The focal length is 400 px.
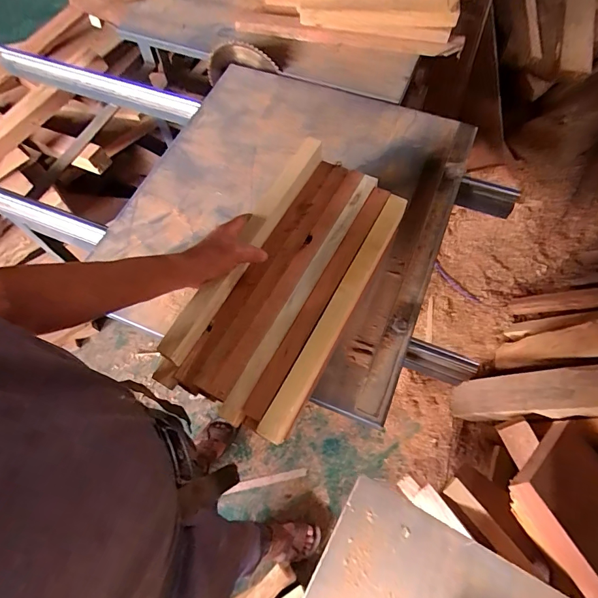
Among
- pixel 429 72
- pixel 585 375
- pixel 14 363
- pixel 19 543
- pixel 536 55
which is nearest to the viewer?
pixel 19 543

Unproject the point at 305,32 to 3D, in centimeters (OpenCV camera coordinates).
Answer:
(1.6, -69.4, 103.7)

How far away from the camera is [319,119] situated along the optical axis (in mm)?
969

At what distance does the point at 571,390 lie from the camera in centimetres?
100.4

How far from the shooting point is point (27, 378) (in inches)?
11.24

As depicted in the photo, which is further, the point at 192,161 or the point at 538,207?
the point at 538,207

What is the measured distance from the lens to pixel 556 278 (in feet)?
4.79

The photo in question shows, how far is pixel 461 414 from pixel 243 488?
28.73 inches

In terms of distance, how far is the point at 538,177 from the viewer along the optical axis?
5.319 ft

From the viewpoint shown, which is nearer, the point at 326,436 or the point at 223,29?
the point at 223,29

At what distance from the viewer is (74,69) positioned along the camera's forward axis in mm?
1113

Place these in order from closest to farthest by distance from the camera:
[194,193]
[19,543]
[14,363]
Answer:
[19,543] → [14,363] → [194,193]

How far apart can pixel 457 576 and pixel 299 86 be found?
102.1 cm

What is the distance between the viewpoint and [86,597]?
0.861 feet

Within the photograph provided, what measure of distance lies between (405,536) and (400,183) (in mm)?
648

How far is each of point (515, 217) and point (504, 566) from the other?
141.8 centimetres

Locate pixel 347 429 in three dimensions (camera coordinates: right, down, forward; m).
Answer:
(0.163, 0.439, 1.332)

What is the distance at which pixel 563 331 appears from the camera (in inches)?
44.73

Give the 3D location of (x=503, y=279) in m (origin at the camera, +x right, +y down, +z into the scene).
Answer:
(0.771, -0.073, 1.502)

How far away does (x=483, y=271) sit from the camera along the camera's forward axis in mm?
1519

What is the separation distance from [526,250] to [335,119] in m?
1.03

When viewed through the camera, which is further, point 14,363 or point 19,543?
point 14,363

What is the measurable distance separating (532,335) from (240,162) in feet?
3.38
